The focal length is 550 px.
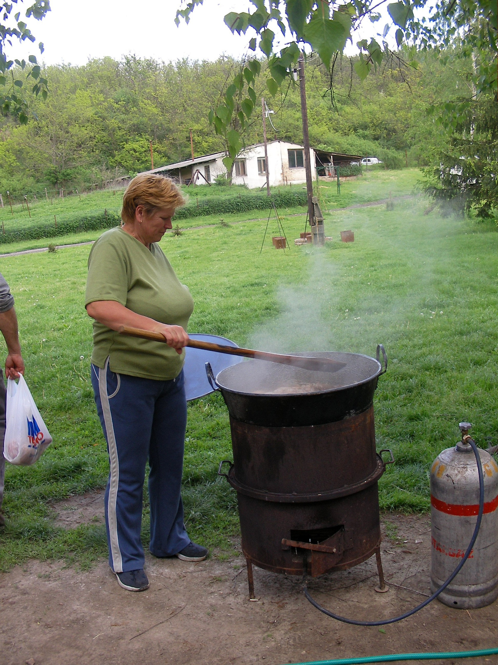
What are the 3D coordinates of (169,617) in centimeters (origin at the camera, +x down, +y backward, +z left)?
(127, -247, 36)

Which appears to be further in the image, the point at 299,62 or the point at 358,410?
the point at 299,62

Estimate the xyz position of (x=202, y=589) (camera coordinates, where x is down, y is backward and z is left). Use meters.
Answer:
(1.25, -2.68, 0.22)

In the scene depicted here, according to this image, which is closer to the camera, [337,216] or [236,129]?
[236,129]

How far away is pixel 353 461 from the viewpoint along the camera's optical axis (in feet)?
7.89

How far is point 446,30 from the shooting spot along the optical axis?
5.97 metres

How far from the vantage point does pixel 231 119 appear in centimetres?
246

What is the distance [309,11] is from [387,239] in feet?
43.5

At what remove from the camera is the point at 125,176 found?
48188 mm

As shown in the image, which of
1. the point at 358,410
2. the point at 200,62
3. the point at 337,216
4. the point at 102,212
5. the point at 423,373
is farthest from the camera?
the point at 200,62

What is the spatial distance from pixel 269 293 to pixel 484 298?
3.16 meters

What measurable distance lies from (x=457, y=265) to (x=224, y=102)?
827cm

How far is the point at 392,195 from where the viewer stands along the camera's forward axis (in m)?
26.9

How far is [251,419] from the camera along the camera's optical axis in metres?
2.40

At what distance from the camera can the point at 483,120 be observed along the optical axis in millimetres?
13305

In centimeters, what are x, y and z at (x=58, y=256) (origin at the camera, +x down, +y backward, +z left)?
(-245, -1778, 614)

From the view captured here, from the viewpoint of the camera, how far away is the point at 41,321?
27.6ft

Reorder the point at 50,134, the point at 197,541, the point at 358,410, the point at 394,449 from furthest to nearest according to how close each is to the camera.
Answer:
the point at 50,134 > the point at 394,449 > the point at 197,541 > the point at 358,410

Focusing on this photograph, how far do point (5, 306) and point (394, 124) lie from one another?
30.3 metres

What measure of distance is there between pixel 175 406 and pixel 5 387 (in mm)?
1228

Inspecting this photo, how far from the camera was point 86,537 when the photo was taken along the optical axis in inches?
125

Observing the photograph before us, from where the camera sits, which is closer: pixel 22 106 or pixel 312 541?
pixel 312 541

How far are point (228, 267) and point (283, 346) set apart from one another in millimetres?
6047
